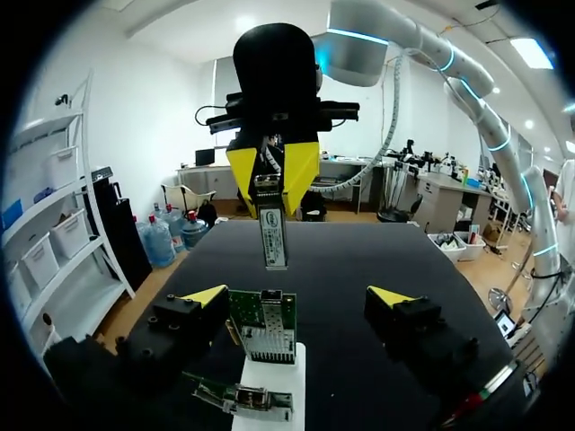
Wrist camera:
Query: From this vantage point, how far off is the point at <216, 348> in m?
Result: 0.21
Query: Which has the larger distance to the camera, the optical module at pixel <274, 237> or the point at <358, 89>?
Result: point at <358, 89>
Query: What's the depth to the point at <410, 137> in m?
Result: 2.33
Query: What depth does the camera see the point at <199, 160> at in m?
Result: 2.31
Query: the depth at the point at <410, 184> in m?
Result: 1.92
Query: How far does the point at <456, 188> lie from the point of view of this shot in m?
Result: 1.38
